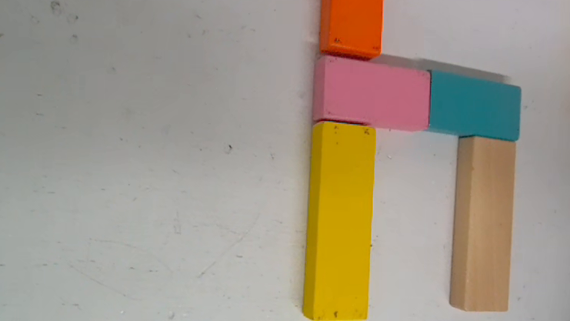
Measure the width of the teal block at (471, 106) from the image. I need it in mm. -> 29
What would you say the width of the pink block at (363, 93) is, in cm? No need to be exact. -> 3
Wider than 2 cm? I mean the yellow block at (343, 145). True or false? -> true
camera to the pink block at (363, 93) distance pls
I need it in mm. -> 253
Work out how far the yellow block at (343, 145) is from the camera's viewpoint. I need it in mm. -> 250
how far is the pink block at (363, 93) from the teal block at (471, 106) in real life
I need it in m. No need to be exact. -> 0.06
